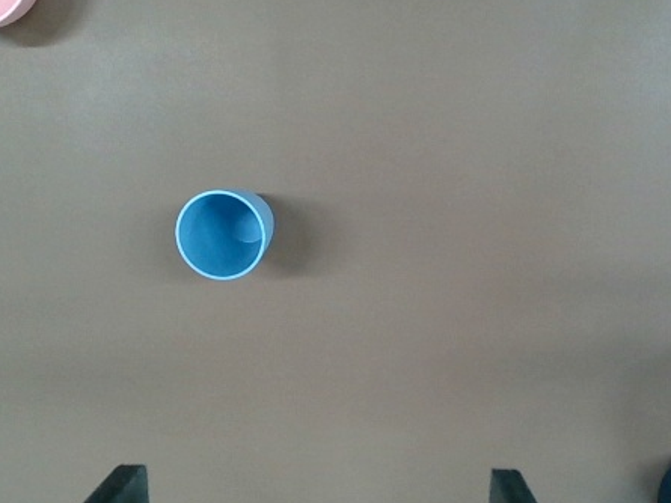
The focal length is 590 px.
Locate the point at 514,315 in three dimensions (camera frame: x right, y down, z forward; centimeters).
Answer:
(19.3, 6.9, 61.5)

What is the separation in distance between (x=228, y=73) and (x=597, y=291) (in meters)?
0.443

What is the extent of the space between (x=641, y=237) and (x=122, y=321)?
1.845 feet

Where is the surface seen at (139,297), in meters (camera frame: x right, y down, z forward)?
(-0.213, 0.050, 0.644)

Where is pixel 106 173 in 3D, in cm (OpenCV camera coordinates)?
(-23.8, -8.0, 62.0)

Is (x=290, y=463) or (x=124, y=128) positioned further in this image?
(x=290, y=463)

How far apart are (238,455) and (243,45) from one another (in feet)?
1.470

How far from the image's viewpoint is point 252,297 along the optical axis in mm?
634

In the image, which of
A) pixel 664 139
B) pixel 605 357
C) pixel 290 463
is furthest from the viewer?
pixel 290 463

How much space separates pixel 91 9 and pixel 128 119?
0.109 m

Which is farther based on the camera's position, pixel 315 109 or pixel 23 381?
pixel 23 381

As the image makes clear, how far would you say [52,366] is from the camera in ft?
2.190

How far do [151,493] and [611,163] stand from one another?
0.633 meters

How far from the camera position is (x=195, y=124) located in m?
0.604

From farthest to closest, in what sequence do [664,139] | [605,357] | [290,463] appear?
[290,463]
[605,357]
[664,139]

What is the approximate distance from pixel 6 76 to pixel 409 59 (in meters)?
0.407

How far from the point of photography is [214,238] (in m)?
0.583

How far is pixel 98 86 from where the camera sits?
1.980 feet

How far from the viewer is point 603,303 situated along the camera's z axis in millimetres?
606

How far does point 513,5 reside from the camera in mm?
558

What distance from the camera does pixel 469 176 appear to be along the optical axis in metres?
0.592

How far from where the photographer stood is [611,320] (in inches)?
23.94

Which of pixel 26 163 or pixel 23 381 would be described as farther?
pixel 23 381
